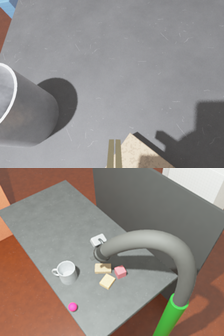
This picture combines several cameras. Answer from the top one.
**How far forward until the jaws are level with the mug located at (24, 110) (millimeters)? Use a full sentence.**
In the gripper's forward direction, the gap from the tips to the mug located at (24, 110) measures 60 mm.

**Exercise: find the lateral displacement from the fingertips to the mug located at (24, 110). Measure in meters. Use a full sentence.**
The lateral shift required before the jaws line up with the mug located at (24, 110) is 0.101 m left.

